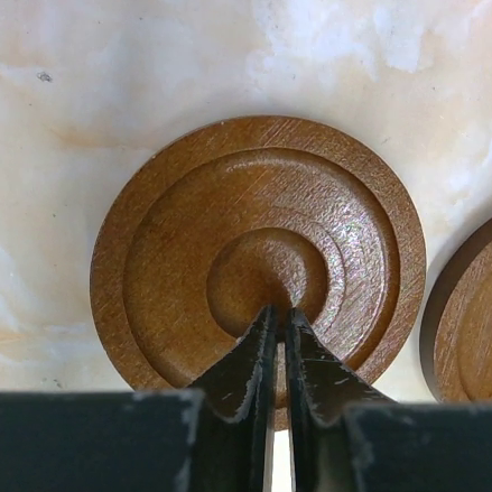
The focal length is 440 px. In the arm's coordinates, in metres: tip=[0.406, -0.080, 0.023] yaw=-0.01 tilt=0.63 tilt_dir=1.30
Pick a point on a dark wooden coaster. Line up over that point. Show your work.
Dark wooden coaster: pixel (259, 211)
Spot straight below the gripper: (277, 310)
Error right in the picture ~ -0.007 m
Error up in the picture ~ 0.037 m
Picture right, in the arm's axes = (cos(yaw), sin(yaw)) = (cos(-0.01), sin(-0.01)) = (1.000, -0.010)
Picture up, in the arm's axes = (-sin(yaw), cos(yaw)) = (0.010, 1.000)
Move = error right * picture right + error up * picture up = -0.007 * (1.000, -0.010) + 0.037 * (0.010, 1.000) = (-0.007, 0.037) m
Target = tip + move = (0.406, -0.080) + (-0.007, 0.037) = (0.399, -0.043) m
Distance to move = sqrt((-0.007)**2 + 0.037**2) = 0.038 m
Already lined up (within 0.02 m)? 0.038 >= 0.02, so no
